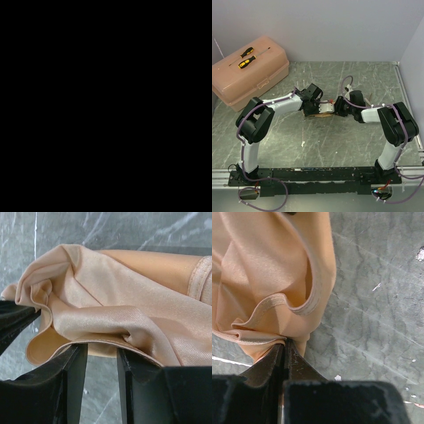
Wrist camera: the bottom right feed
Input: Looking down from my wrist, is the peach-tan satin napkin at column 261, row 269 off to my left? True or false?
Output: True
